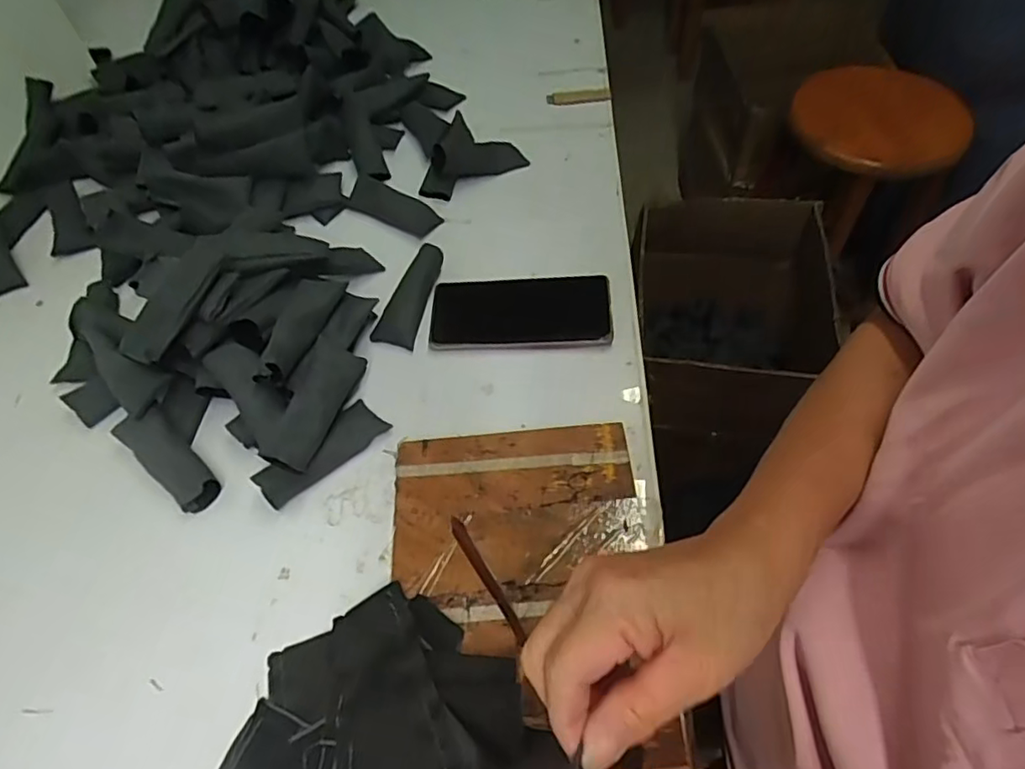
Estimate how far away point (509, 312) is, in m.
0.525
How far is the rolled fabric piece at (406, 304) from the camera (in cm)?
54.7
